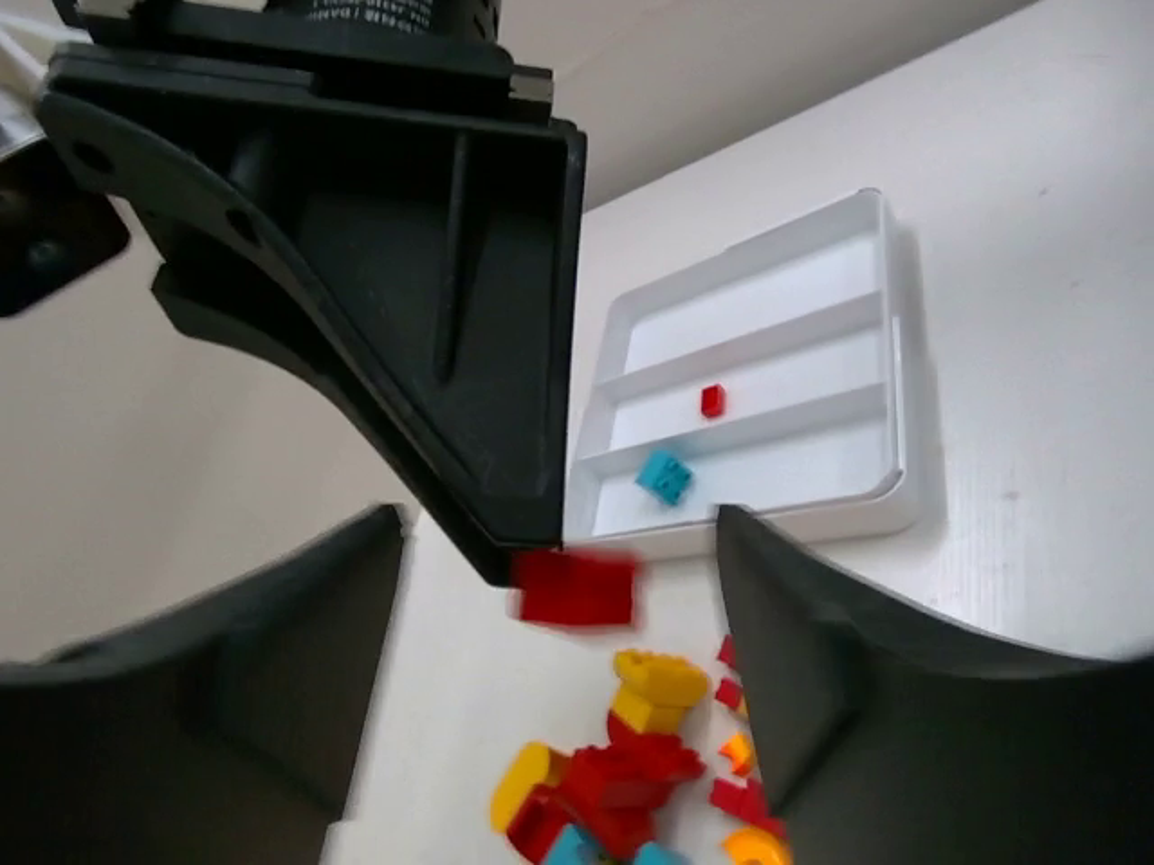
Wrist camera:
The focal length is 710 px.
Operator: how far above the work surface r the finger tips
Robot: Approximately 31.4cm
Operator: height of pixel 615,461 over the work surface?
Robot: Approximately 1.5cm
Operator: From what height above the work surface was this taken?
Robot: Approximately 41.0cm
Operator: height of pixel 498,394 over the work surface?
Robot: Approximately 34.5cm
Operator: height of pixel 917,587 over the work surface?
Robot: Approximately 0.0cm
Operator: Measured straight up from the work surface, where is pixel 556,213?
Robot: Approximately 34.9cm
